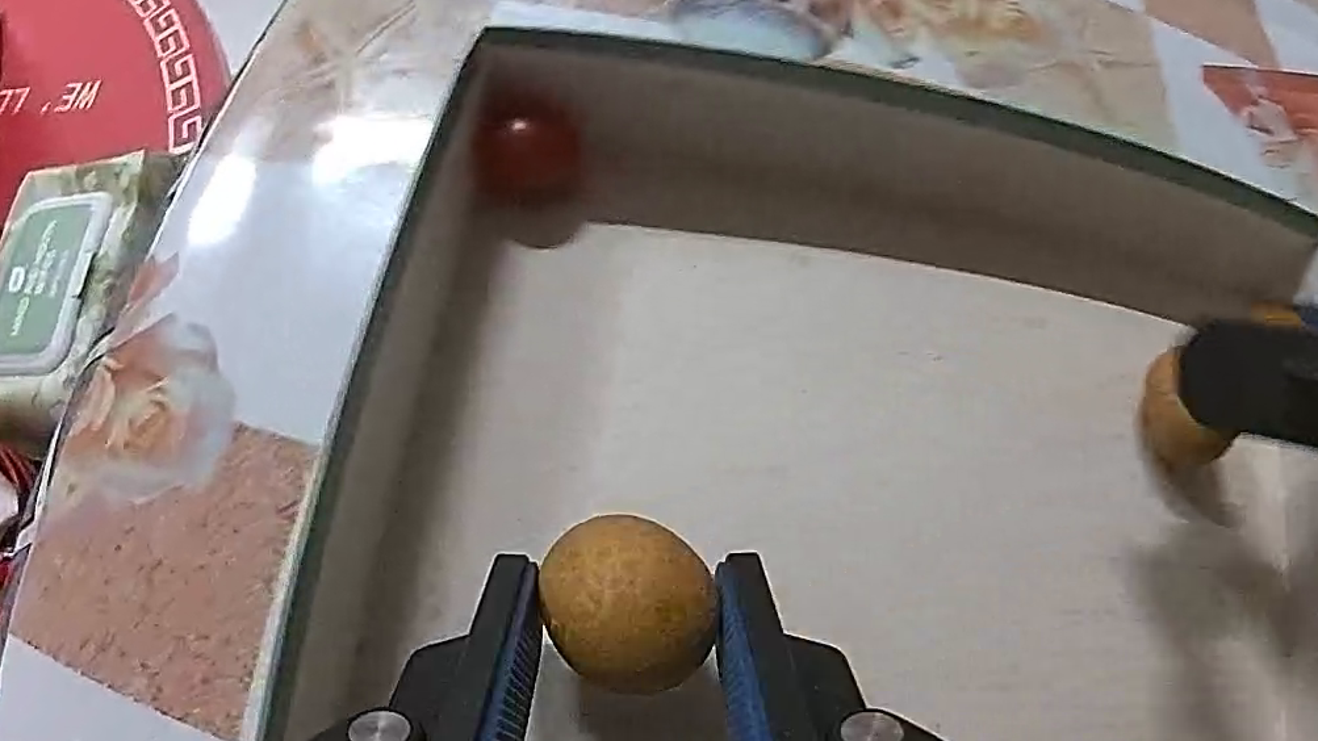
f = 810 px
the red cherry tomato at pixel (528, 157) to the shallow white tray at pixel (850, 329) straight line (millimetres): 76
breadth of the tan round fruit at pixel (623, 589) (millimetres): 24
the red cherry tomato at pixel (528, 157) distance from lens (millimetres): 165
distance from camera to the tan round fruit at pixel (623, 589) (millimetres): 107
